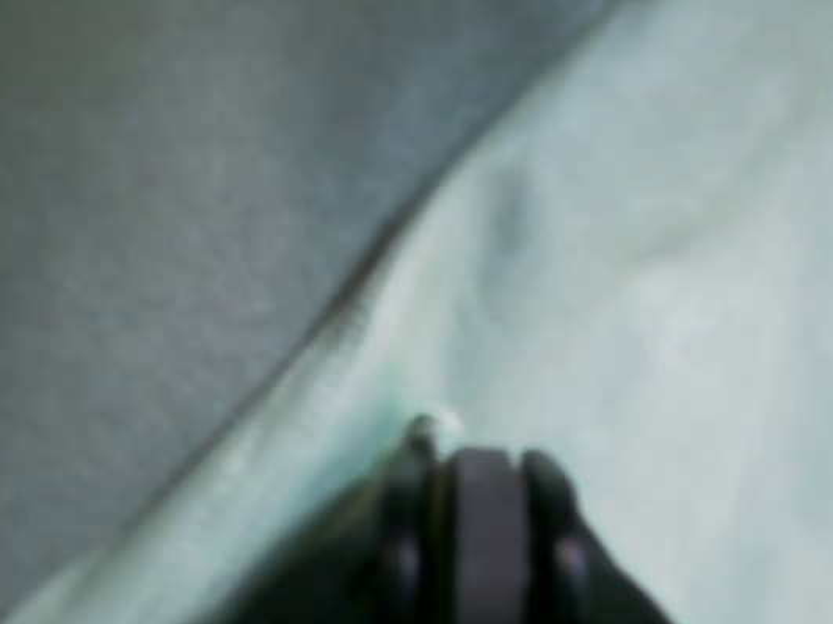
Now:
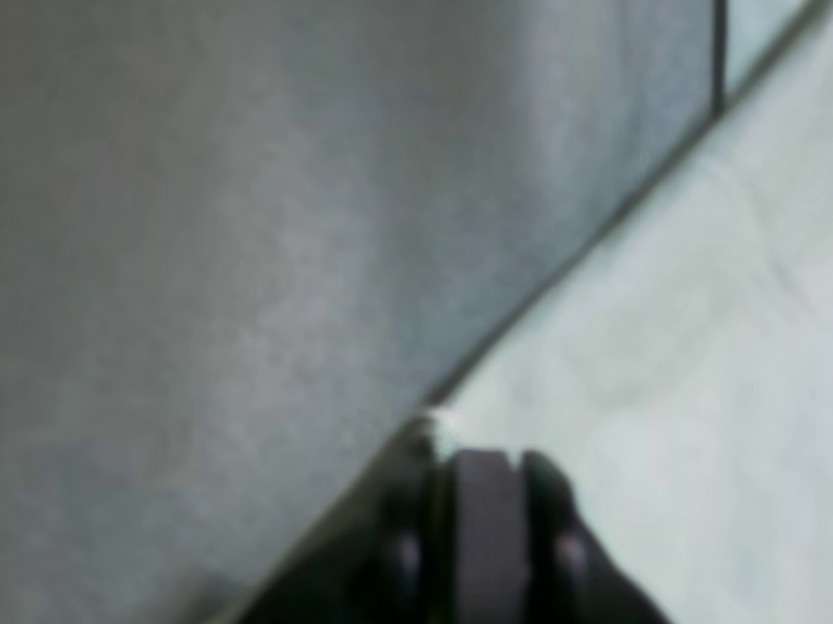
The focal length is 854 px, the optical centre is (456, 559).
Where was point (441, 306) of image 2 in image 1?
[397, 97]
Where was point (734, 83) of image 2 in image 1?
out of view
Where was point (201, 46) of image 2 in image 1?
out of view
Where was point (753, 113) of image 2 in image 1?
out of view
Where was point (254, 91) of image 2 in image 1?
out of view
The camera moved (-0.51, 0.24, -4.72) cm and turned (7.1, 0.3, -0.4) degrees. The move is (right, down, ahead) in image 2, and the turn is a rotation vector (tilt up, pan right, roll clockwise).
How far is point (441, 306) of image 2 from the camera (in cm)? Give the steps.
In image 1: (397, 97)
Lens distortion: small
Corrected for the turn = (397, 97) rotated by (-7.1, -0.3, 0.4) degrees = (399, 225)
Disparity in y = 225 − 306 = -81 px
Pixels from centre = 225 − 559 = -334 px
Depth = (focal length × move down − pixels from centre × move ahead) / disparity = (854 × 0.24 − (-334) × (-4.72)) / (-81) = (204.96 − 1576.48) / (-81) = -1371.52 / (-81) = 16.9 cm
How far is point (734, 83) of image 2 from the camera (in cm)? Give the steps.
In image 1: out of view, so can't triangulate
Estimated depth ≈ 18.5 cm
